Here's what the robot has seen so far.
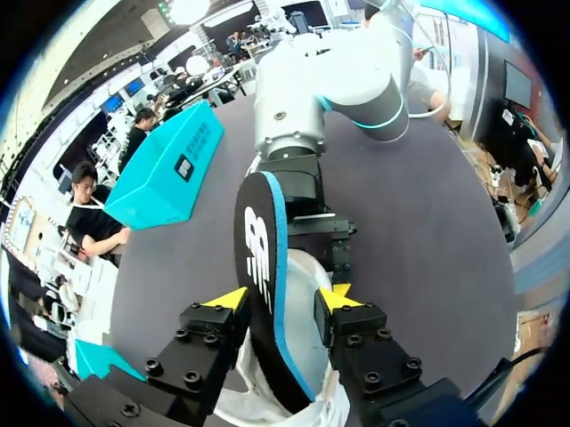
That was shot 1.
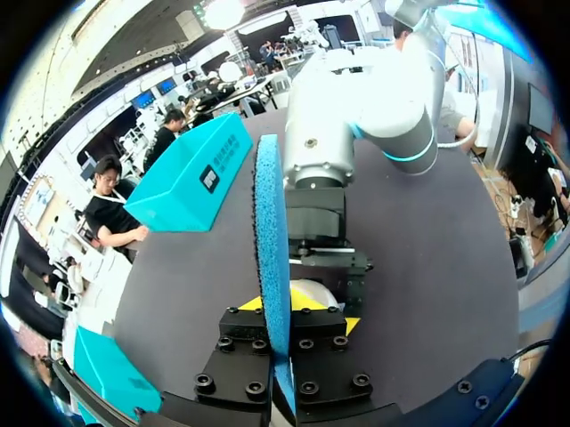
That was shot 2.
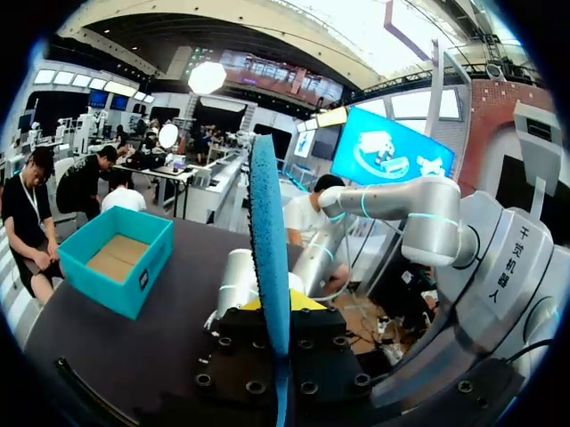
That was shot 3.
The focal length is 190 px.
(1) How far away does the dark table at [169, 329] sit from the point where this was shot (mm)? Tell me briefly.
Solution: 367 mm, roughly.
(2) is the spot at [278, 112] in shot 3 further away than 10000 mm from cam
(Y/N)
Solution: N
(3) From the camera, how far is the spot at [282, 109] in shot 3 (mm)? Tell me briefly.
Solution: Roughly 5802 mm from the viewpoint.
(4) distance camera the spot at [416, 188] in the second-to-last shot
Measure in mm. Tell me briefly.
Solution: Depth: 296 mm.
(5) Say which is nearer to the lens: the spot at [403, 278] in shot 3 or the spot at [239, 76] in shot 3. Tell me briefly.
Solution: The spot at [403, 278] in shot 3, I think.
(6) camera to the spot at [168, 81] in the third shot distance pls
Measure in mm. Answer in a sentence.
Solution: The spot at [168, 81] in the third shot sits about 4366 mm away.
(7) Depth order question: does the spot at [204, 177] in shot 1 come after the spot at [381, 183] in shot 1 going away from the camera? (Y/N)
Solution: Y
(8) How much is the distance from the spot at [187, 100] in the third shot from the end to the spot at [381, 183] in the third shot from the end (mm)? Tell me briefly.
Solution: roughly 2002 mm
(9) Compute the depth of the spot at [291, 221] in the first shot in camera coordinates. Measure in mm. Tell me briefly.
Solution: About 210 mm from the camera.
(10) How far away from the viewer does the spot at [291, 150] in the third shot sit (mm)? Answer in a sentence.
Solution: I'd say 6347 mm.
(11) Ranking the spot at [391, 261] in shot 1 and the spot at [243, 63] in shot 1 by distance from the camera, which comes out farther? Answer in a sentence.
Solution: The spot at [243, 63] in shot 1 sits farther back.
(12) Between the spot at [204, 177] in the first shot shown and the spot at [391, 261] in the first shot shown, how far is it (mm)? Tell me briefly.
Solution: Close to 464 mm.
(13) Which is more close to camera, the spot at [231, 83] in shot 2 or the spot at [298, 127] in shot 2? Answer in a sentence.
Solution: Pretty sure it's the spot at [298, 127] in shot 2.
